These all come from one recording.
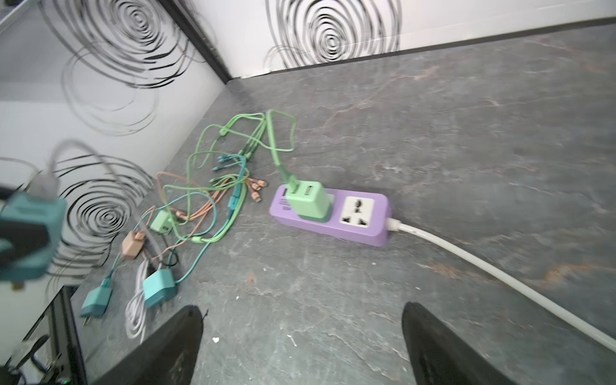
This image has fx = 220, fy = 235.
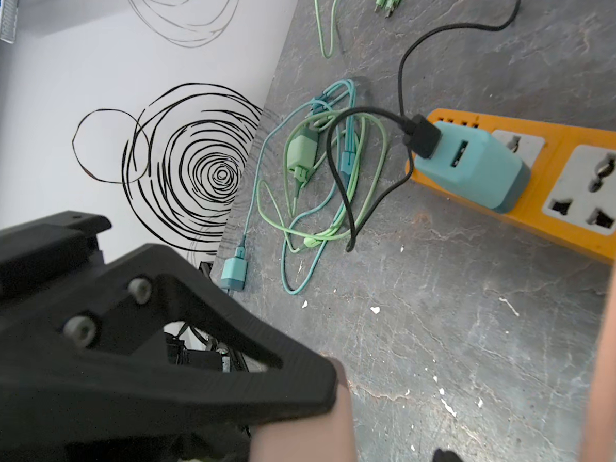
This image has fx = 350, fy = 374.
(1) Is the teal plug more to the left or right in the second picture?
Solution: right
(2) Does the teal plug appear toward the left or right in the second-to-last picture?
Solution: left
